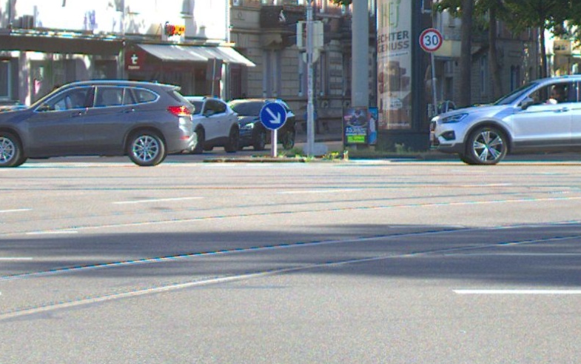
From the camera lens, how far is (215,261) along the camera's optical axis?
19.6m

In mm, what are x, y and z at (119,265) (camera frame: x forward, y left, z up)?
(19044, 1279, -621)

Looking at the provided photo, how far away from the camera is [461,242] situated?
21.5 m

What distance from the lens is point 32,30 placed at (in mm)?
76543

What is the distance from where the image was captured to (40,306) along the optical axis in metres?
15.7

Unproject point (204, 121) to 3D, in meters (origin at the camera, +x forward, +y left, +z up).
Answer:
(47.37, 1.60, 1.11)

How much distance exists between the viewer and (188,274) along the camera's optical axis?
18242mm

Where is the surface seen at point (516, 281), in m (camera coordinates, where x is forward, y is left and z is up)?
(17.84, -1.60, -0.69)

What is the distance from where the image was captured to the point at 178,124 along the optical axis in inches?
1869

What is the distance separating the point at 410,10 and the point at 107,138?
750 inches

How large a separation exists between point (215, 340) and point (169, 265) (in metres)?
5.08

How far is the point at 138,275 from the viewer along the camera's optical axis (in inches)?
722

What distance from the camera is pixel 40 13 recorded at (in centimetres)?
7893

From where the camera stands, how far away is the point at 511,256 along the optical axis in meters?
19.9
